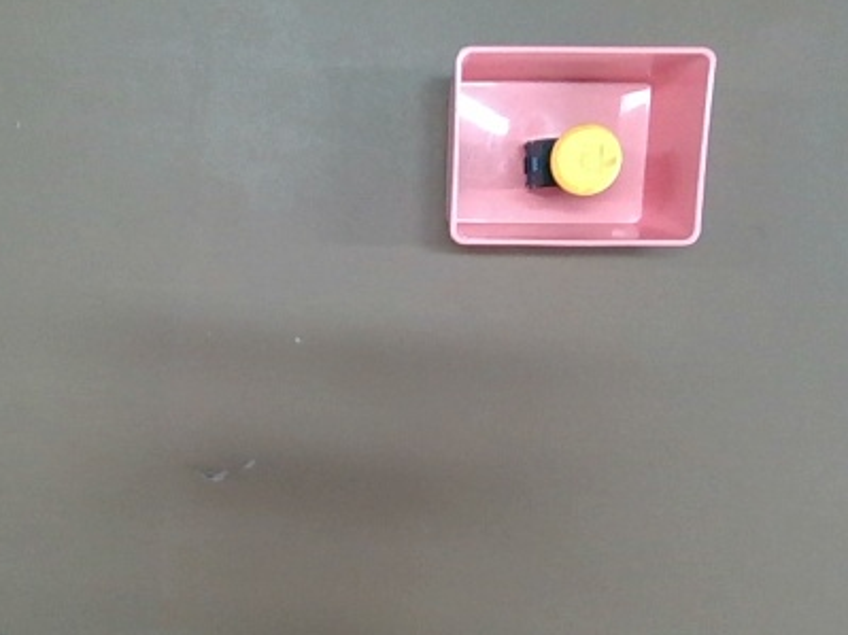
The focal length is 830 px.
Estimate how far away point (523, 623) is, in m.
0.599
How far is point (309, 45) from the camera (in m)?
0.520
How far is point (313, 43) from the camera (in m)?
0.520
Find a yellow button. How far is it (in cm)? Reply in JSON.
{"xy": [587, 156], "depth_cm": 45.7}
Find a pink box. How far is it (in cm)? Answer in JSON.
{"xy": [515, 96], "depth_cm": 52.3}
